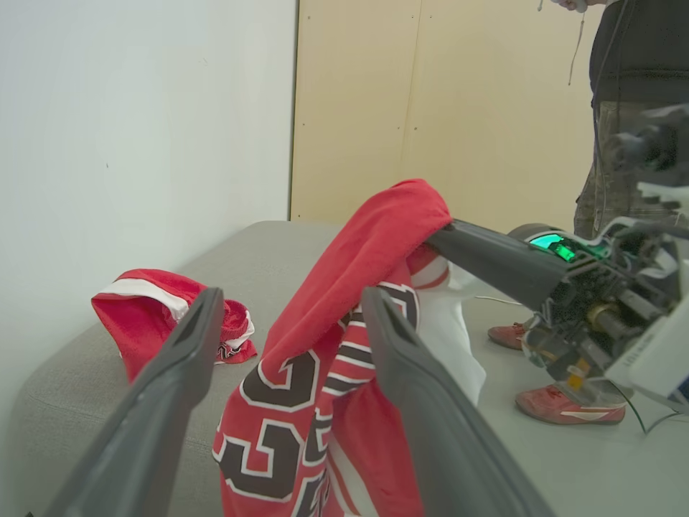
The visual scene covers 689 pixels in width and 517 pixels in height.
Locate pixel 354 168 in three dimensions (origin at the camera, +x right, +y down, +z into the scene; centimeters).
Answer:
(5.4, -45.8, 178.8)

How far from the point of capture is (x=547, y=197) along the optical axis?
1765 mm

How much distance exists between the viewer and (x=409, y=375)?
0.079 metres

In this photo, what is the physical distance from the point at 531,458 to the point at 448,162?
130.2 cm

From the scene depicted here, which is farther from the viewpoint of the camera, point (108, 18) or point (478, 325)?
point (478, 325)

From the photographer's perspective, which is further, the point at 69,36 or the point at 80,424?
the point at 69,36

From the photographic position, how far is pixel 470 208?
1.816m

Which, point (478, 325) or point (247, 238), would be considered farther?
point (478, 325)

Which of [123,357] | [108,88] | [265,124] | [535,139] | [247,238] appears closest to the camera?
[123,357]

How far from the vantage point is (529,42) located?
5.088 feet

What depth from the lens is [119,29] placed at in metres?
0.567

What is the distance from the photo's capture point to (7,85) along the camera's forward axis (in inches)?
15.28

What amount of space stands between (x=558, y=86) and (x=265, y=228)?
1.444 metres

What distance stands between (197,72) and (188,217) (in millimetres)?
372

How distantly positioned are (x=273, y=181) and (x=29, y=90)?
115.2 centimetres

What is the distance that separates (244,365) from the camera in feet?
1.498

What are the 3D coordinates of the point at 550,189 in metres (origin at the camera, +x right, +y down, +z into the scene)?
(0.968, -0.325, 1.753)

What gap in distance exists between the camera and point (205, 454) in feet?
1.208

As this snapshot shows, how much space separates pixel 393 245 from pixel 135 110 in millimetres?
708

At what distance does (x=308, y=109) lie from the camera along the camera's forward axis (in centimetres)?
169.2

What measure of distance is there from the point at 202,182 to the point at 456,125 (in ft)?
4.152

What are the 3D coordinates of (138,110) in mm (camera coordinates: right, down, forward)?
(-413, -301, 650)

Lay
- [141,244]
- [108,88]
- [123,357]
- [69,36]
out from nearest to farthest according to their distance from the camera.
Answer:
[123,357] < [69,36] < [108,88] < [141,244]
